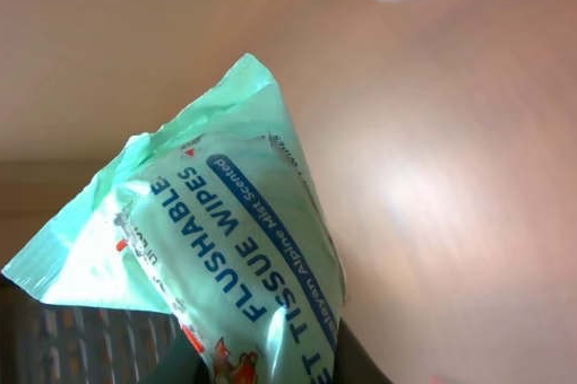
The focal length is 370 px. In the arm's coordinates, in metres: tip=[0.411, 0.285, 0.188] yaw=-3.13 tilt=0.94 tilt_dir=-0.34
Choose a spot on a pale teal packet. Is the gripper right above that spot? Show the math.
Pale teal packet: pixel (188, 237)
Spot straight below the gripper: (539, 208)
Error right in the picture ≈ 0.003 m
Error up in the picture ≈ 0.025 m (as if seen from straight overhead; perspective puts the point's pixel below the landing spot)
Picture right, in the arm's axes = (cos(yaw), sin(yaw)) = (cos(-3.13), sin(-3.13)) = (-1.000, -0.012)
Picture up, in the arm's axes = (-sin(yaw), cos(yaw)) = (0.012, -1.000)
Move = error right * picture right + error up * picture up = 0.003 * (-1.000, -0.012) + 0.025 * (0.012, -1.000) = (-0.003, -0.025) m
Goal = tip + move = (0.411, 0.285) + (-0.003, -0.025) = (0.408, 0.260) m
Length of the move = sqrt((-0.003)^2 + (-0.025)^2) = 0.025 m
Lined up (within 0.02 m)? 0.025 >= 0.02, so no
